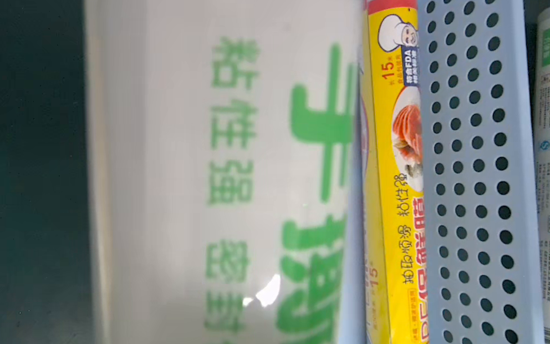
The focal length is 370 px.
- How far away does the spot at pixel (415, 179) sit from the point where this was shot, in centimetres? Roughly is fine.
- 28 centimetres
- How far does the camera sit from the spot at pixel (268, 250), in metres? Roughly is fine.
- 0.06 metres
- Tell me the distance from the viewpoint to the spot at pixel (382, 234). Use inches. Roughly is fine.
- 11 inches
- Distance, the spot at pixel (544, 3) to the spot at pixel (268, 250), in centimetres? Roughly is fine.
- 46 centimetres
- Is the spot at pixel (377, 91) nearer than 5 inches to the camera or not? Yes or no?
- no
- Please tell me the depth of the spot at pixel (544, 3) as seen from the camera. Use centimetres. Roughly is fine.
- 41 centimetres
